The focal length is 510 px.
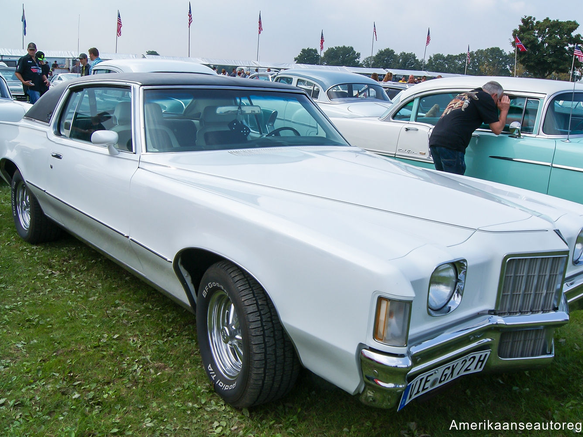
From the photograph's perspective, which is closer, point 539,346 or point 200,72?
point 539,346

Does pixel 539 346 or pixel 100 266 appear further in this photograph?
pixel 100 266

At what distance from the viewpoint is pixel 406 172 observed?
301 centimetres

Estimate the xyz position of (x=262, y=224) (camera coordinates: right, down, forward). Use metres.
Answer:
(-0.12, 0.03, 2.11)

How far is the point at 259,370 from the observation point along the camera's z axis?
2168mm

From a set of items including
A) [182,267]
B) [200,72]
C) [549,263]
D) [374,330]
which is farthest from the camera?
[200,72]

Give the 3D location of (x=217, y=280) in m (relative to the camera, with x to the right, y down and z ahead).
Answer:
(-0.34, 0.28, 2.33)

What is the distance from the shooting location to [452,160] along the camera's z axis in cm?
502

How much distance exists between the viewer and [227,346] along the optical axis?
2543mm

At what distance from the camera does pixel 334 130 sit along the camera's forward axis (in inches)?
150

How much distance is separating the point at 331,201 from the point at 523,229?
819 mm

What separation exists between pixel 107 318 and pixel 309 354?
1.85 m

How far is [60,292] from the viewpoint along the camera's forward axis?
3.72m

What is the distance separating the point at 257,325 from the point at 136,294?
6.21 feet

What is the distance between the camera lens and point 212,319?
2564mm

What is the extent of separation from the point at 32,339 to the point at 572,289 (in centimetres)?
298

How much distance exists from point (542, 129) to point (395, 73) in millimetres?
32204

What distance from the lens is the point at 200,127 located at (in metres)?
3.19

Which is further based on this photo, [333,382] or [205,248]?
[205,248]

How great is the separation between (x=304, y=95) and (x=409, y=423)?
245 centimetres

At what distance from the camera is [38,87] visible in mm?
10284

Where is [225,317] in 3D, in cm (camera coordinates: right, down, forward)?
(-32, 48, 251)

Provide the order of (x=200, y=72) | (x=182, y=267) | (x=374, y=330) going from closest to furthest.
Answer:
(x=374, y=330), (x=182, y=267), (x=200, y=72)
